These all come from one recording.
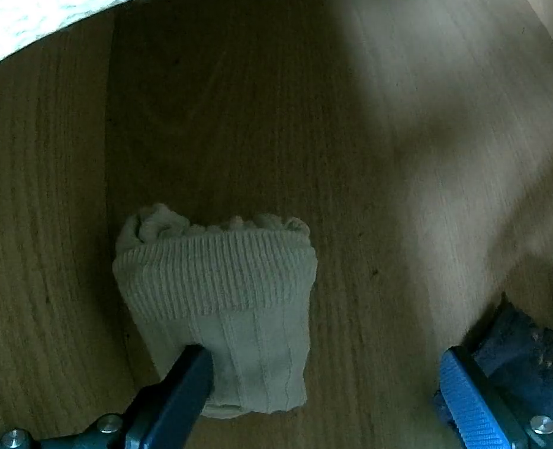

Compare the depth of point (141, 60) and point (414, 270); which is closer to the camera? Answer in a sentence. When point (141, 60) and point (414, 270) are compared by distance to the camera, the closer is point (414, 270).
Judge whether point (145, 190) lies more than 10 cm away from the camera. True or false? true
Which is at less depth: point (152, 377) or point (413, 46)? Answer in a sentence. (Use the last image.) In the depth comparison of point (152, 377) and point (413, 46), the closer one is point (152, 377).
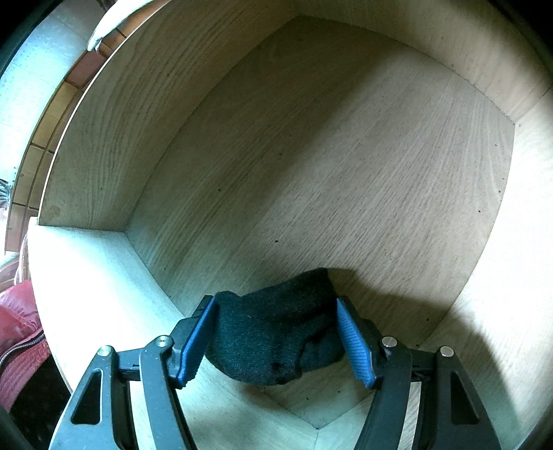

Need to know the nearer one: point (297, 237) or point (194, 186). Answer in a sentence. Of point (297, 237) and point (194, 186), nearest the camera position is point (297, 237).
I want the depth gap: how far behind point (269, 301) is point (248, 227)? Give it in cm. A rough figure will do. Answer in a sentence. The additional distance from the camera to point (248, 227), beyond point (269, 301), is 3 cm.
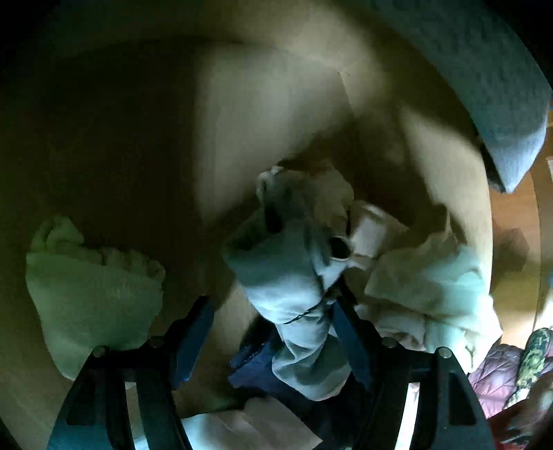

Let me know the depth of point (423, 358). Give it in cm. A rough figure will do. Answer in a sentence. The depth of point (423, 358) is 6 cm.
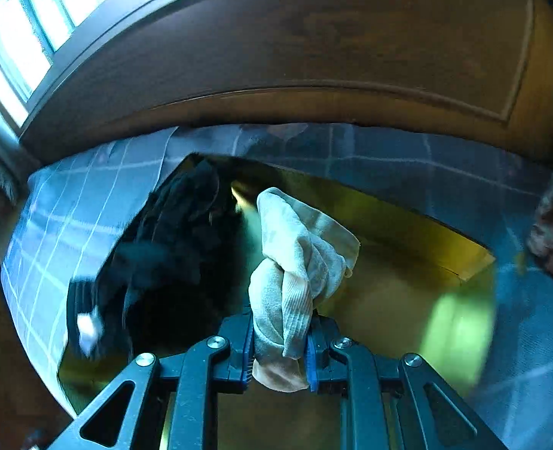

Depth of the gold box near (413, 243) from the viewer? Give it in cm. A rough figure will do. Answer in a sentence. Measured from the camera, the gold box near (413, 243) is 16 cm away.
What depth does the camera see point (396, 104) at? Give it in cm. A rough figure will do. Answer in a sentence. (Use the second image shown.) Point (396, 104) has a depth from the camera of 11 cm.
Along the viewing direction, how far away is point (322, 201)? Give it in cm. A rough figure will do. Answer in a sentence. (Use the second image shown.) Measured from the camera, point (322, 201) is 13 cm away.
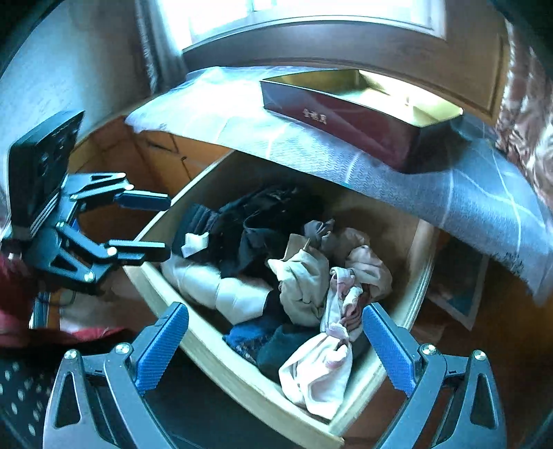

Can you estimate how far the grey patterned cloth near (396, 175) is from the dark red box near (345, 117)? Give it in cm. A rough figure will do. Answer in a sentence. The distance from the dark red box near (345, 117) to the grey patterned cloth near (396, 175) is 9 cm.
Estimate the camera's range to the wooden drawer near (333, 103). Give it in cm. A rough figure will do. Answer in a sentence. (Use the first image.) The range from the camera to the wooden drawer near (333, 103) is 16 cm.
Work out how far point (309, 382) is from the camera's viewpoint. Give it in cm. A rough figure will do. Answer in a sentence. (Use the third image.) The distance between the lens and point (309, 382) is 12 cm.
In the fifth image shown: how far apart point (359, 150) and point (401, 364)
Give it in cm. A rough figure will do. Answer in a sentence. The estimated distance from point (401, 364) to point (359, 150) is 23 cm.
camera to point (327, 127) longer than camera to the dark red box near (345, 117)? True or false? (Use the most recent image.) true
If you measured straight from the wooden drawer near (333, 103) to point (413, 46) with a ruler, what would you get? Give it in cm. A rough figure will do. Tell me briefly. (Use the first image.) Straight-line distance, the wooden drawer near (333, 103) to point (413, 46): 6 cm.
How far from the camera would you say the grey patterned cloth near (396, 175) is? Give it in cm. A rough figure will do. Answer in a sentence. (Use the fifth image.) The distance between the lens and the grey patterned cloth near (396, 175) is 20 cm.
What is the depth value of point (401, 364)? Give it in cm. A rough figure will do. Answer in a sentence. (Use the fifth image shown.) In camera coordinates, point (401, 364) has a depth of 6 cm.
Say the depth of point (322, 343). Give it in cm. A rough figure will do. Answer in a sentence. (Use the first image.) Point (322, 343) appears at a camera distance of 14 cm.
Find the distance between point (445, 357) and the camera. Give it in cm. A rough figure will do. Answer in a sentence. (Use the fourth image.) Point (445, 357) is at a depth of 13 cm.
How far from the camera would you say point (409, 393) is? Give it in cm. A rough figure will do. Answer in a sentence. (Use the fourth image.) The distance from the camera to point (409, 393) comes out to 5 cm.
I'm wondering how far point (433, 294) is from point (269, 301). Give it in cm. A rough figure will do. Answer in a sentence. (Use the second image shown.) The straight-line distance between point (269, 301) and point (433, 294) is 10 cm.
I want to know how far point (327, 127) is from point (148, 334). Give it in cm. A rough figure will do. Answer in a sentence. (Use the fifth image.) The estimated distance from point (148, 334) to point (327, 127) is 28 cm.
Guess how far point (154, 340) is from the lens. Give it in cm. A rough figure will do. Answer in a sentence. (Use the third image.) The distance from the camera to point (154, 340) is 7 cm.
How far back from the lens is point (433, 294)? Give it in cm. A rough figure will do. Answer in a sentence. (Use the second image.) Point (433, 294) has a depth from the camera of 10 cm.
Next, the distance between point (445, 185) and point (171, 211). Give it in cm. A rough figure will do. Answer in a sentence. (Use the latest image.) Point (171, 211) lies at a distance from point (445, 185) of about 37 cm.
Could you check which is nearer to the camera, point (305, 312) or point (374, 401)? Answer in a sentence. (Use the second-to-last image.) Between point (305, 312) and point (374, 401), the one that comes first in depth is point (374, 401).
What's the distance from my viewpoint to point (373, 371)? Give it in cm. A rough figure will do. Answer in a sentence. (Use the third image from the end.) Relative to the camera, point (373, 371) sits at a depth of 6 cm.
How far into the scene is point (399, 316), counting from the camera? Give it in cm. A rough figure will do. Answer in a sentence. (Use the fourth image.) By my estimate, point (399, 316) is 16 cm from the camera.
